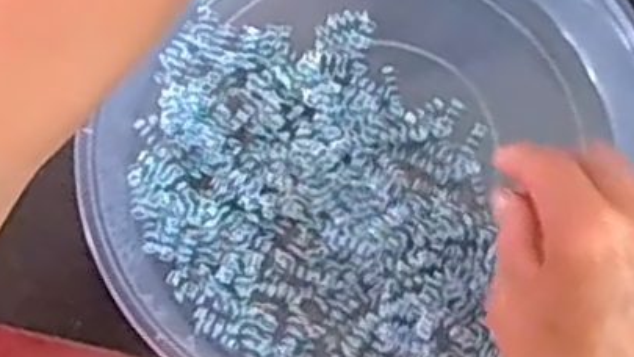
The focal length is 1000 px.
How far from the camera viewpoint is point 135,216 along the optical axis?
16.44 inches

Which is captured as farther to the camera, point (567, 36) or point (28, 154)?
point (567, 36)

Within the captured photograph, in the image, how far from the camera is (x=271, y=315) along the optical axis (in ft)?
1.34

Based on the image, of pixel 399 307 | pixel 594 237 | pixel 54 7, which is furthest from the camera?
pixel 399 307

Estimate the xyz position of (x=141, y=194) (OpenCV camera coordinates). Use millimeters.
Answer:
(-74, 7, 422)

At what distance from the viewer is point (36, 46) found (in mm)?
252

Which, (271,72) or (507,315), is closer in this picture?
(507,315)

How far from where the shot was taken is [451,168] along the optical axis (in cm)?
42.4

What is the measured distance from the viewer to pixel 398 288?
1.337 feet

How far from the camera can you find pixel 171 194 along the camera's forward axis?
1.386ft

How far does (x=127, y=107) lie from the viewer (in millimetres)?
432

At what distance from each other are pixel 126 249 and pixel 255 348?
0.220 feet

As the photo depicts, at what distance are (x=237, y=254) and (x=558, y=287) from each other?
0.14 metres

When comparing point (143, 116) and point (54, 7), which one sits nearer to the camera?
point (54, 7)

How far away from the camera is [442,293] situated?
0.41 m

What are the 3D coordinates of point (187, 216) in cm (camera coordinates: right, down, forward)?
(-5.5, 1.6, 42.0)

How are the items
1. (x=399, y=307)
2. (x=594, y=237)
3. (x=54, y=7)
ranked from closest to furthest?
(x=54, y=7)
(x=594, y=237)
(x=399, y=307)

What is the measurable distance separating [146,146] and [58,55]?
0.17 meters

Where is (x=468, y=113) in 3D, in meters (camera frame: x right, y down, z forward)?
(0.066, -0.028, 0.434)

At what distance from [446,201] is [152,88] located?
13.7cm

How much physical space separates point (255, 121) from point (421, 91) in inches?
2.91

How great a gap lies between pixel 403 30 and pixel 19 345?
0.88 meters

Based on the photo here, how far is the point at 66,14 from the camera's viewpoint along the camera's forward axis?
0.25 metres
